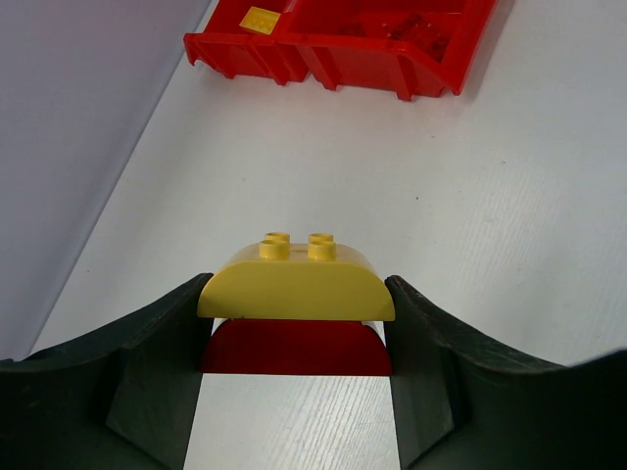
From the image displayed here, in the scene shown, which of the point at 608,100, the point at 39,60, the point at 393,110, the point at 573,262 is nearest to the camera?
the point at 573,262

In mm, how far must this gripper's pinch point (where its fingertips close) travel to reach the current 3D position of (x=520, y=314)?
221

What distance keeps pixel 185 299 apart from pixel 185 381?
0.97 inches

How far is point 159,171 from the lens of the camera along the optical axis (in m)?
0.514

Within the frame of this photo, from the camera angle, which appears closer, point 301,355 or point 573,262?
point 301,355

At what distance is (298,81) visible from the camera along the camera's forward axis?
45.3 cm

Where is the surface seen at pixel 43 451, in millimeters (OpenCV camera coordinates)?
(-42, 33, 59)

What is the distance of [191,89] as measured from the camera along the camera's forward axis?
21.15 inches

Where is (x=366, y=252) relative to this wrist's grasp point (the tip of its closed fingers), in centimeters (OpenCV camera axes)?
(5.9, -0.7, 20.7)

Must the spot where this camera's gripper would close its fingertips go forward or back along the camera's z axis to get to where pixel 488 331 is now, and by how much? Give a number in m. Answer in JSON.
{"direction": "forward", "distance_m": 0.146}

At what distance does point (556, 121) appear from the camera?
0.319m

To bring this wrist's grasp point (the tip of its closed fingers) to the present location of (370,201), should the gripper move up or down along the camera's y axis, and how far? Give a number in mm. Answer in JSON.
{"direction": "up", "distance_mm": 56}

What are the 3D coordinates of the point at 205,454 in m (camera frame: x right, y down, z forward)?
(-0.100, 0.205, 0.364)

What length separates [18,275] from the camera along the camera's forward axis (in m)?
0.506

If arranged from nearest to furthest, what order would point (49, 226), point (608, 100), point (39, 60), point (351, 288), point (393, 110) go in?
1. point (351, 288)
2. point (608, 100)
3. point (393, 110)
4. point (39, 60)
5. point (49, 226)

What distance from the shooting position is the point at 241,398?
0.366 metres

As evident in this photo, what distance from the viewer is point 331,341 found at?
12.1 cm

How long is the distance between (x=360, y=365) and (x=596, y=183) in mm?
280

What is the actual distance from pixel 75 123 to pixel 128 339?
0.537 meters

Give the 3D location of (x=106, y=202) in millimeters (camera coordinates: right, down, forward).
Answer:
(-294, -57, 551)

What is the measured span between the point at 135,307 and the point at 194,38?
12.77 inches

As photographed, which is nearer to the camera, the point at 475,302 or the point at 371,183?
the point at 475,302

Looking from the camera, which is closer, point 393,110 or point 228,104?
point 393,110

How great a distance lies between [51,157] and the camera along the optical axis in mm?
497

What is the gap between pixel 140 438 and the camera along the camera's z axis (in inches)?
3.36

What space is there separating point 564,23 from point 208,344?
409mm

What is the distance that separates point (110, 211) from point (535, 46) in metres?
0.538
